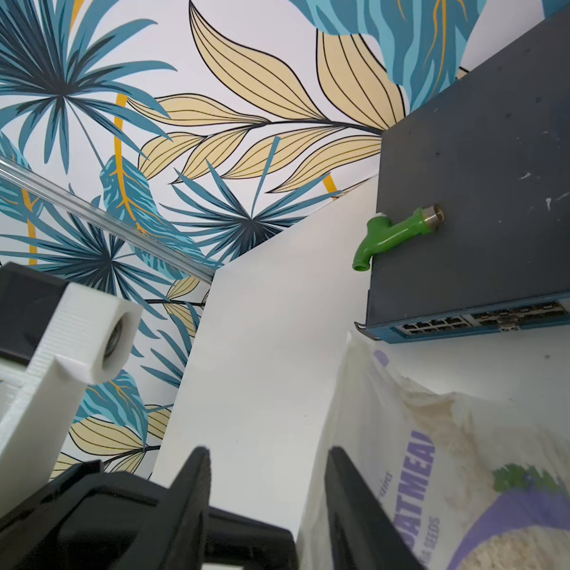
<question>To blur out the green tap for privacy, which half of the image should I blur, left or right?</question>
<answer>Right</answer>
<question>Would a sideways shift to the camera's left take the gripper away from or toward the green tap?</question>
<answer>Away from</answer>
